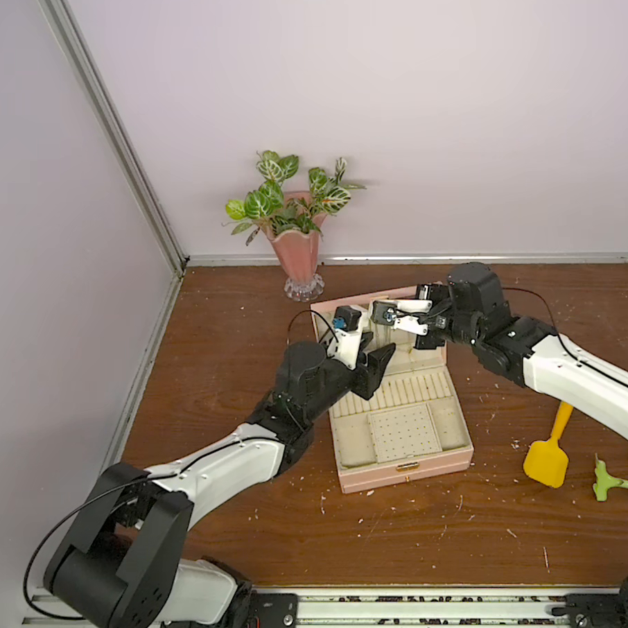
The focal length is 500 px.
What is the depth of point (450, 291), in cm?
67.1
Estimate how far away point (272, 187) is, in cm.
96.8
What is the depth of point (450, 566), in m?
0.80
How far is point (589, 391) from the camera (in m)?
0.55
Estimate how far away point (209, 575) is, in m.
0.60
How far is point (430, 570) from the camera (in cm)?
80.1
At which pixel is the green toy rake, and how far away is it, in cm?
(600, 490), 86.5 cm
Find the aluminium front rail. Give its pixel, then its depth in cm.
(342, 620), 76.9 cm
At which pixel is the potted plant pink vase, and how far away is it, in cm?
(292, 221), 103.4 cm
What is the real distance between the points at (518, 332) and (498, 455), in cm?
37.5
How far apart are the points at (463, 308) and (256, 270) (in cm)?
70.7
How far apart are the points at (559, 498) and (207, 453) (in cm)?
61.0
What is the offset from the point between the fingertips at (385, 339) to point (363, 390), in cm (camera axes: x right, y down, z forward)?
-3.3, 7.4, -7.1
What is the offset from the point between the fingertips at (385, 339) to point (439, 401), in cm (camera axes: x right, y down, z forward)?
9.9, 11.8, 6.7
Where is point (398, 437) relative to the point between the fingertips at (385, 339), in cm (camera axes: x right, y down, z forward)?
2.4, 17.0, 2.0
